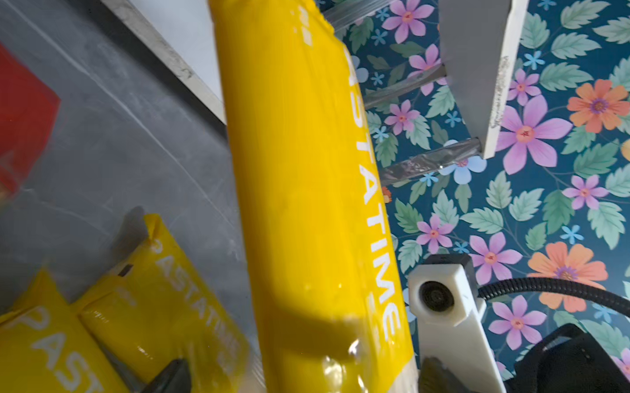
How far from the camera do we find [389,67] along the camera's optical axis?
0.668 meters

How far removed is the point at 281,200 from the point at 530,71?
2.256 ft

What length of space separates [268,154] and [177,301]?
0.186m

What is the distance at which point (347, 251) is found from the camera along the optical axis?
101mm

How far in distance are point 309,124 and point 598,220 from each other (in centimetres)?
67.8

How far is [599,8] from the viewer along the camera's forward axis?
1.824ft

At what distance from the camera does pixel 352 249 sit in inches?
4.11

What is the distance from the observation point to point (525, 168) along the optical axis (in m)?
0.582

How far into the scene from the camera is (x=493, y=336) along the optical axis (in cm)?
58.6

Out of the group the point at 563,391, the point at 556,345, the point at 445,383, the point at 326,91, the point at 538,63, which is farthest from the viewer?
the point at 538,63

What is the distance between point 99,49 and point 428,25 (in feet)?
2.020

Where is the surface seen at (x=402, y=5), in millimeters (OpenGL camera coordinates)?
(189, 388, -663)

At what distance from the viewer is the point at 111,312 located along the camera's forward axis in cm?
18.6

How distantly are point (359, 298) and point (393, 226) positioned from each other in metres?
0.579

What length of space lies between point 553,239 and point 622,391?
0.444 metres

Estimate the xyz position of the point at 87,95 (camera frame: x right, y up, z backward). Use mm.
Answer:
(-181, 75, -235)

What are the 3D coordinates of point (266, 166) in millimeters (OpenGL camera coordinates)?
(-16, 9, -94)

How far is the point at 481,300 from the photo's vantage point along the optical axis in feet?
0.638

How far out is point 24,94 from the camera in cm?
15.4

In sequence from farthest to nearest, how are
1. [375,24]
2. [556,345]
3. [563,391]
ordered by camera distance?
[375,24] → [556,345] → [563,391]

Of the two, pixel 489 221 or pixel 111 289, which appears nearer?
pixel 111 289

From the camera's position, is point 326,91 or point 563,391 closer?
point 326,91

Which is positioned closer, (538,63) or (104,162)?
(104,162)
